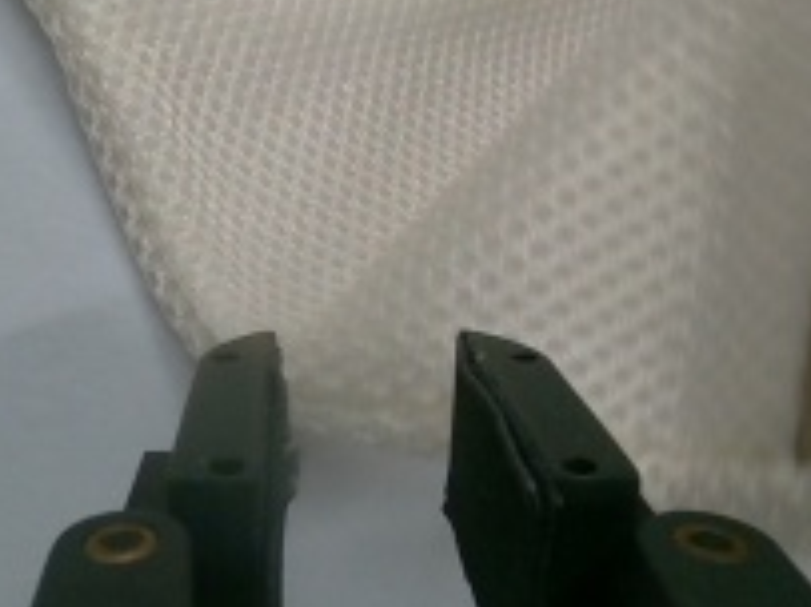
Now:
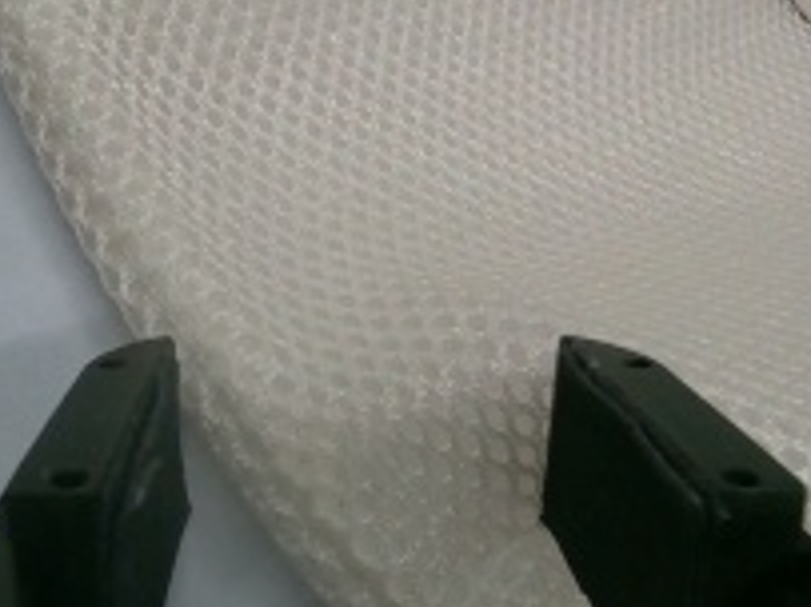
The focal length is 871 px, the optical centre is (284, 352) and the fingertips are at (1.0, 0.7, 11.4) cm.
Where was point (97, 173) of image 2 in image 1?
[151, 194]
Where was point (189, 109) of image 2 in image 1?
[227, 142]
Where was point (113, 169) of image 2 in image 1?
[165, 192]
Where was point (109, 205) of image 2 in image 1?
[158, 220]
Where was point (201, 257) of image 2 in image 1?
[224, 266]
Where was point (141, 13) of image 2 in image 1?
[192, 63]
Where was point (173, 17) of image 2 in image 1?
[217, 67]
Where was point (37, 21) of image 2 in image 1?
[112, 68]
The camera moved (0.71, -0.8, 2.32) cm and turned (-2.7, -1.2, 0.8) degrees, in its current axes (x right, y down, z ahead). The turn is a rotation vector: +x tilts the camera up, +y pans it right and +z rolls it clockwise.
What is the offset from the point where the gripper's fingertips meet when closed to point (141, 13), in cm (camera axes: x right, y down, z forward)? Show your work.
Match in image 1: (192, 63)
Lens distortion: small
Without the rotation = (192, 63) rotated by (2.7, 1.2, -0.8) degrees = (205, 19)
Shift in x = 205 - 141 = 64 px
Pixels from centre = 205 - 284 = -79 px
Depth = (focal length * move right - pixels from centre * move ahead) / shift = (871 * 0.71 - (-79) * 2.32) / 64 = (618.41 - (-183.28)) / 64 = 801.69 / 64 = 12.5 cm
Right of the camera = (x - centre x) * depth / focal length = (141 - 284) * 12.5 / 871 = -2.1 cm
Down from the camera = (y - centre y) * depth / focal length = (13 - 352) * 12.5 / 871 = -4.9 cm
From the fingertips = (right, down, depth) - fingertips = (-2.1, -4.9, 12.5) - (1.0, 0.7, 11.4) = (-3.1, -5.6, 1.1) cm
Is that point where the fingertips would close? no
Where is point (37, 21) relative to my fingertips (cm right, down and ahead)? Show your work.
Match in image 1: (112, 68)
Lens distortion: small
Without the rotation = (112, 68) rotated by (2.7, 1.2, -0.8) degrees = (124, 25)
Shift in x = 124 - 37 = 87 px
Pixels from centre = 124 - 284 = -160 px
Depth = (focal length * move right - pixels from centre * move ahead) / shift = (871 * 0.71 - (-160) * 2.32) / 87 = (618.41 - (-371.2)) / 87 = 989.61 / 87 = 11.4 cm
Right of the camera = (x - centre x) * depth / focal length = (37 - 284) * 11.4 / 871 = -3.2 cm
Down from the camera = (y - centre y) * depth / focal length = (21 - 352) * 11.4 / 871 = -4.3 cm
From the fingertips = (right, down, depth) - fingertips = (-3.2, -4.3, 11.4) - (1.0, 0.7, 11.4) = (-4.2, -5.0, 0.0) cm
Is that point where the fingertips would close? no
